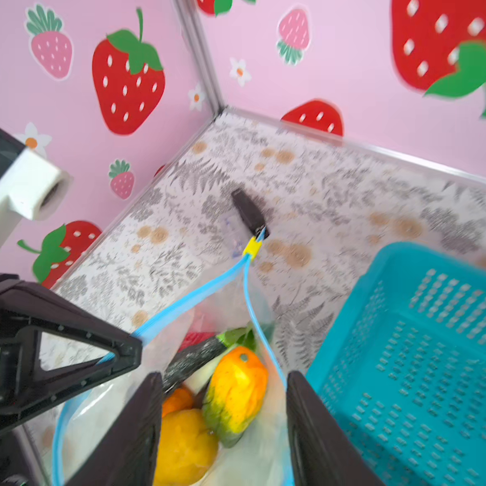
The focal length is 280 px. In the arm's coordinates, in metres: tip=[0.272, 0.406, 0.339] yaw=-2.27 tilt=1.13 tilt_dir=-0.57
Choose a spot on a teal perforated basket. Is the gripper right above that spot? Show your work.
Teal perforated basket: pixel (478, 354)
Where the gripper would land: (293, 437)
Error right in the picture ≈ 0.230 m
Error up in the picture ≈ 0.073 m
Picture right, in the arm's axes = (cos(yaw), sin(yaw)) = (cos(-2.27), sin(-2.27)) = (-0.644, -0.765)
Picture up, in the arm's axes = (-sin(yaw), cos(yaw)) = (0.765, -0.644)
Move = error right × picture right + error up × picture up = 0.230 × (-0.644, -0.765) + 0.073 × (0.765, -0.644) = (-0.092, -0.223) m
Goal = tip + move = (0.272, 0.406) + (-0.092, -0.223) = (0.180, 0.183) m
Length of the move = √((-0.092)² + (-0.223)²) = 0.241 m
Lined up (within 0.02 m)? 0.241 ≥ 0.02, so no
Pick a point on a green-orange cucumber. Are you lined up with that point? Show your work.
Green-orange cucumber: pixel (195, 360)
Where the gripper would land: (293, 437)
Error right in the picture ≈ -0.098 m
Error up in the picture ≈ 0.069 m
Picture right, in the arm's axes = (cos(yaw), sin(yaw)) = (cos(-2.27), sin(-2.27)) = (-0.644, -0.765)
Picture up, in the arm's axes = (-sin(yaw), cos(yaw)) = (0.765, -0.644)
Move = error right × picture right + error up × picture up = -0.098 × (-0.644, -0.765) + 0.069 × (0.765, -0.644) = (0.116, 0.031) m
Goal = tip + move = (0.272, 0.406) + (0.116, 0.031) = (0.388, 0.437) m
Length of the move = √(0.116² + 0.031²) = 0.120 m
Lined up (within 0.02 m)? 0.120 ≥ 0.02, so no
